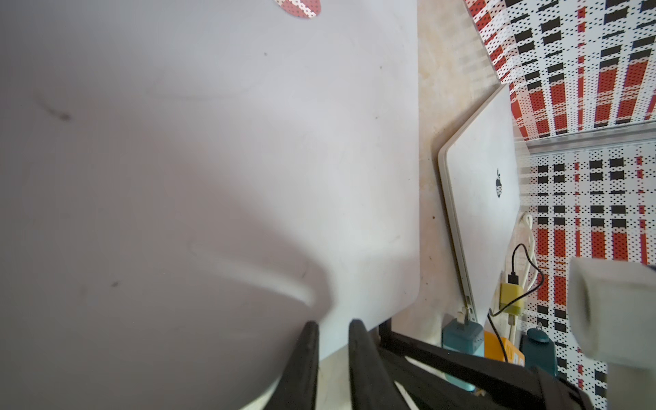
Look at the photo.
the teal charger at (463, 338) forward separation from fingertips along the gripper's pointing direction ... 7.3 centimeters
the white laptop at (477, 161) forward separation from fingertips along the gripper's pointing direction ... 18.4 centimeters
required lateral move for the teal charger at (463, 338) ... right
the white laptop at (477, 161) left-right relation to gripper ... right
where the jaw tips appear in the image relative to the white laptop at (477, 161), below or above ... below
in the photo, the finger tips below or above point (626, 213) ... below
